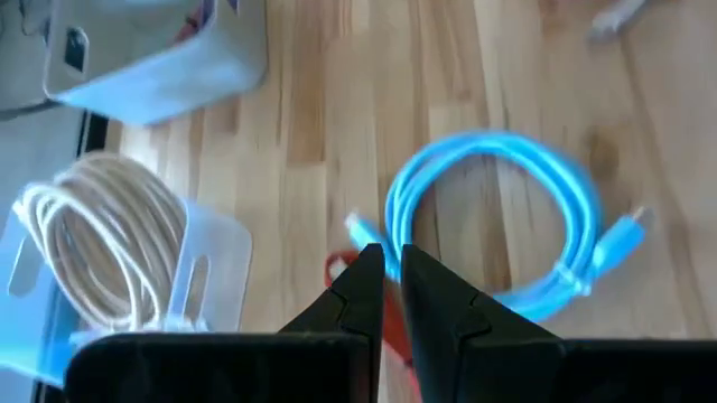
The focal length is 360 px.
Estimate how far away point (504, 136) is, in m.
0.238
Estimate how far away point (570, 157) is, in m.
0.240
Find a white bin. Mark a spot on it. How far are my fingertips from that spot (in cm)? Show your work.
Where the fingertips would meet: pixel (394, 268), depth ≈ 11.0 cm
White bin: pixel (146, 77), depth ≈ 30.9 cm
Ahead = object depth − fingertip depth = 30.9 − 11.0 = 19.9 cm
Right of the fingertips ≈ -19.5 cm
Down from the fingertips ≈ -12.8 cm
Total distance = √(ahead² + right² + down²) = √(19.9² + (-19.5)² + (-12.8)²) = 30.7 cm
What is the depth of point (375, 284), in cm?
7.8
